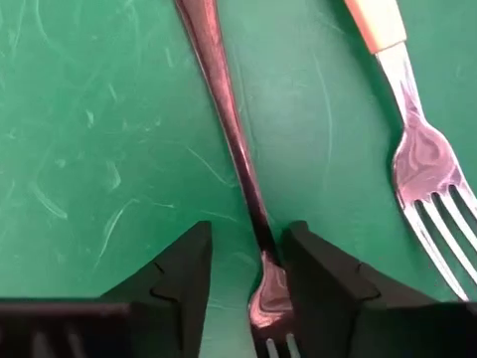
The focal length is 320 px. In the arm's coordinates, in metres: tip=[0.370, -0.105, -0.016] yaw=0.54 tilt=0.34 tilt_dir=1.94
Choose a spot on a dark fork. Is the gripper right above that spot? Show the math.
Dark fork: pixel (236, 149)
Going straight down, the gripper lands at: (247, 234)
Gap right in the picture: about -0.005 m
Gap up in the picture: about 0.028 m
Picture right, in the arm's axes = (cos(yaw), sin(yaw)) = (cos(0.54), sin(0.54)) = (0.858, 0.514)
Picture up, in the arm's axes = (-sin(yaw), cos(yaw)) = (-0.514, 0.858)
Move = gap right * picture right + gap up * picture up = -0.005 * (0.858, 0.514) + 0.028 * (-0.514, 0.858) = (-0.019, 0.021) m
Target = tip + move = (0.370, -0.105) + (-0.019, 0.021) = (0.351, -0.084) m
Distance to move = sqrt((-0.019)^2 + 0.021^2) = 0.028 m
Lined up (within 0.02 m)? 0.028 >= 0.02, so no
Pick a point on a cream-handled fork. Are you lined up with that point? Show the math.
Cream-handled fork: pixel (410, 129)
Going straight down, the gripper lands at: (247, 234)
Gap right in the picture: about 0.045 m
Gap up in the picture: about 0.034 m
Picture right, in the arm's axes = (cos(yaw), sin(yaw)) = (cos(0.54), sin(0.54)) = (0.858, 0.514)
Picture up, in the arm's axes = (-sin(yaw), cos(yaw)) = (-0.514, 0.858)
Move = gap right * picture right + gap up * picture up = 0.045 * (0.858, 0.514) + 0.034 * (-0.514, 0.858) = (0.021, 0.052) m
Target = tip + move = (0.370, -0.105) + (0.021, 0.052) = (0.391, -0.053) m
Distance to move = sqrt(0.021^2 + 0.052^2) = 0.056 m
Lined up (within 0.02 m)? 0.056 >= 0.02, so no
